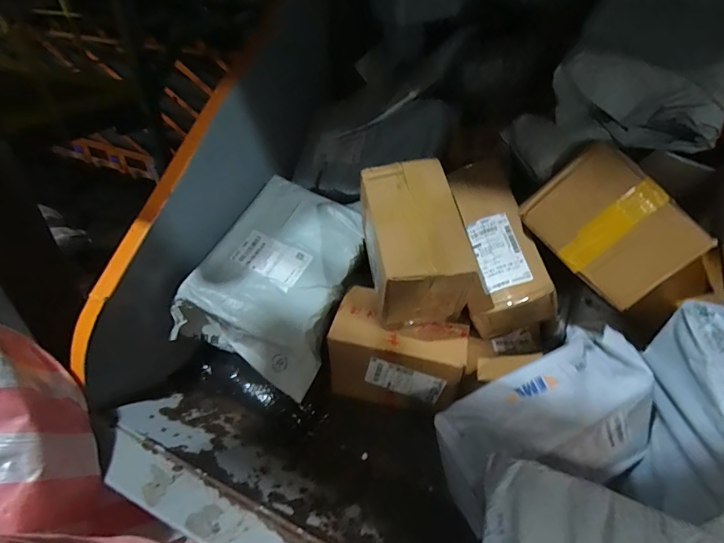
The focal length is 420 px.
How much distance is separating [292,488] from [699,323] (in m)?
0.601

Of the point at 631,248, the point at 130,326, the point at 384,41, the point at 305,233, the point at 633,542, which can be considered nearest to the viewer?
the point at 633,542

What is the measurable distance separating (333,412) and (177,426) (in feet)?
0.832

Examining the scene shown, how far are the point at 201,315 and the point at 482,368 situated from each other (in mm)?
487

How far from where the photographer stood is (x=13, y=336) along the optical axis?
556 millimetres

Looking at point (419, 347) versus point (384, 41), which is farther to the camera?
point (384, 41)

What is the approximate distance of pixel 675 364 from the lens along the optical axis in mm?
575

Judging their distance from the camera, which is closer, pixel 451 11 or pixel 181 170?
pixel 181 170

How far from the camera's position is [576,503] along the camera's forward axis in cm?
38.6

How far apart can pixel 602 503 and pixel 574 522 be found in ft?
0.144

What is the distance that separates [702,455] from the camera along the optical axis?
1.564 ft

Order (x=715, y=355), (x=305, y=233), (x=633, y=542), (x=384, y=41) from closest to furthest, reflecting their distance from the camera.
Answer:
(x=633, y=542) < (x=715, y=355) < (x=305, y=233) < (x=384, y=41)

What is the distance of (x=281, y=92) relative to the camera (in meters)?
1.318

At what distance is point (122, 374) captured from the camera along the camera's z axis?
701 mm

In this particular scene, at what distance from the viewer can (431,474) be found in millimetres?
662

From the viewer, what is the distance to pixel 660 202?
56.4cm

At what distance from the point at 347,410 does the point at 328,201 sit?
393mm

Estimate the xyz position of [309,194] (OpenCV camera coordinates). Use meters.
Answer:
(-0.103, -0.151, 0.822)

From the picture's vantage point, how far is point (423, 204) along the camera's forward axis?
62.3 centimetres

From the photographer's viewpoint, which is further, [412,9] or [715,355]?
[412,9]

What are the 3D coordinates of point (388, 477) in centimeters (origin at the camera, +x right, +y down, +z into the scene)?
(4.2, 32.8, 67.0)

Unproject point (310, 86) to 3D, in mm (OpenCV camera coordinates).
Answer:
(-164, -590, 1338)

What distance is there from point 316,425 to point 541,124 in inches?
25.41
